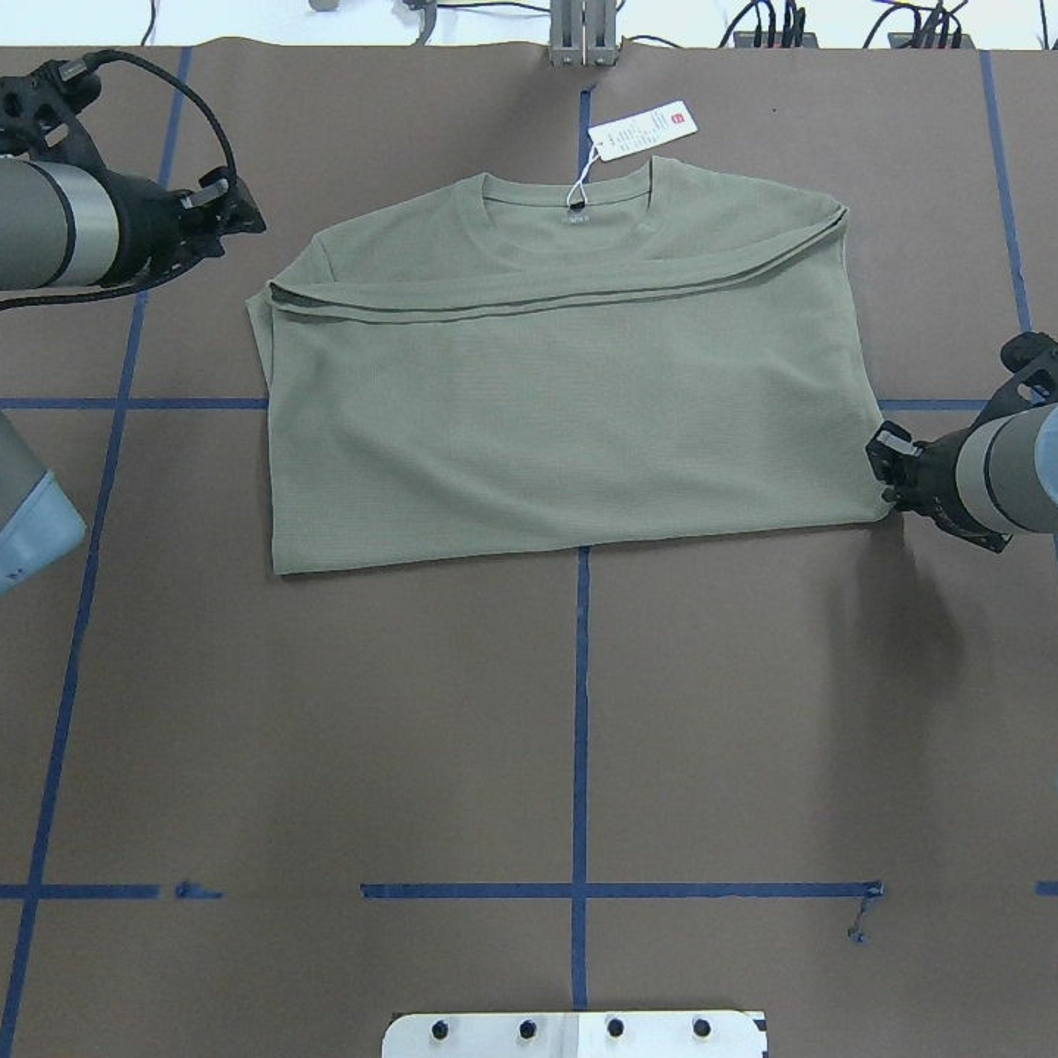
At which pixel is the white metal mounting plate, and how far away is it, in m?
(660, 1033), 0.709 m
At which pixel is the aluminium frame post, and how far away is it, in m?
(582, 33), 0.992 m
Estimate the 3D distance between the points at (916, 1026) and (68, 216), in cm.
76.7
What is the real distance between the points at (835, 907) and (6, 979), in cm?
59.8
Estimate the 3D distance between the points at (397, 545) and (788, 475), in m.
0.332
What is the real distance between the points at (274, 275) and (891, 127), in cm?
61.2
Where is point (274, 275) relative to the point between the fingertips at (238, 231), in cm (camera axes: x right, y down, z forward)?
-0.6, 1.0, 10.6
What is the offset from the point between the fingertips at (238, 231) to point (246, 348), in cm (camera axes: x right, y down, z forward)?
-2.5, 8.0, 8.6
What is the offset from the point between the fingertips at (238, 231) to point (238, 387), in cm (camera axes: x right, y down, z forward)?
-2.5, 11.6, 7.0
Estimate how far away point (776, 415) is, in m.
0.881
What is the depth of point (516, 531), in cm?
84.6
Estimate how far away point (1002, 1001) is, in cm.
73.5
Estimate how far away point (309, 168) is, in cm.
98.4
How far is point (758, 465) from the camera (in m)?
0.870
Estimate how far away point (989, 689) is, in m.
0.816
